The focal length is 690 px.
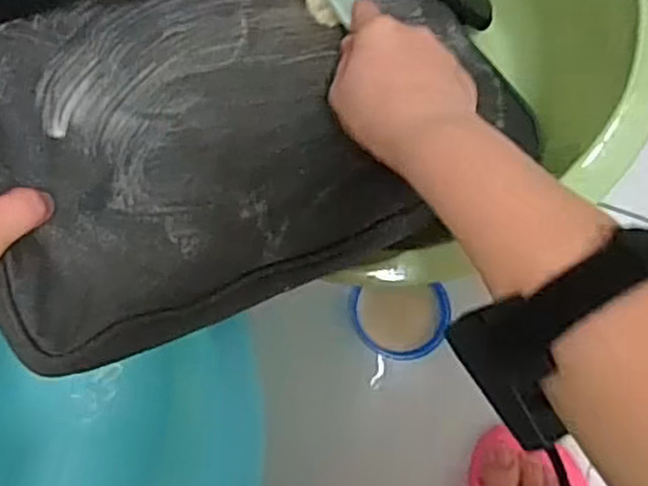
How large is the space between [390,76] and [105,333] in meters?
0.205

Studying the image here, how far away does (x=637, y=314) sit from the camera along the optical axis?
284 millimetres

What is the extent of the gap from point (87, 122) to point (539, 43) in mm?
354

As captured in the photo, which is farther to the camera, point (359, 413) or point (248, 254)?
point (359, 413)

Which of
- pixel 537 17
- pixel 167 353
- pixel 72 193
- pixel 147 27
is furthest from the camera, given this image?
pixel 167 353

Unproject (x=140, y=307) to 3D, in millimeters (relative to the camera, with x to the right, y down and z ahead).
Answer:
(-93, 33, 343)

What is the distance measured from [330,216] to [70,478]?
0.358 metres

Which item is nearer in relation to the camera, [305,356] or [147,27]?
[147,27]

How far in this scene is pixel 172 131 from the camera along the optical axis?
40.1 cm

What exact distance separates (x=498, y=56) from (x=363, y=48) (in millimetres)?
234

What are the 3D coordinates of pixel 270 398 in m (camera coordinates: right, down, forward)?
(-0.052, 0.142, 0.649)

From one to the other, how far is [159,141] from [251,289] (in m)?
0.103

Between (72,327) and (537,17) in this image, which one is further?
(537,17)

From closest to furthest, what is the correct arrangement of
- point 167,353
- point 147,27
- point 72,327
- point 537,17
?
point 72,327 < point 147,27 < point 537,17 < point 167,353

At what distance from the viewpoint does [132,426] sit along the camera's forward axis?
608mm

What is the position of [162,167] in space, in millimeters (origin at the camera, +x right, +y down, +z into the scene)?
(-93, -43, 384)

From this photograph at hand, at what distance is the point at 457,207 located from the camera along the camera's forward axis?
0.336m

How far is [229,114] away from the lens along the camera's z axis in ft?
1.398

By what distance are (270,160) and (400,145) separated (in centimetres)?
9.0

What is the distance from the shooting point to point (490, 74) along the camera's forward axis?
1.732ft

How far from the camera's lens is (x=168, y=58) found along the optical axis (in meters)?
0.419

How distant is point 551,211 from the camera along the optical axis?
31.6 cm

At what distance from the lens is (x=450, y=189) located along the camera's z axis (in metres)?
0.340
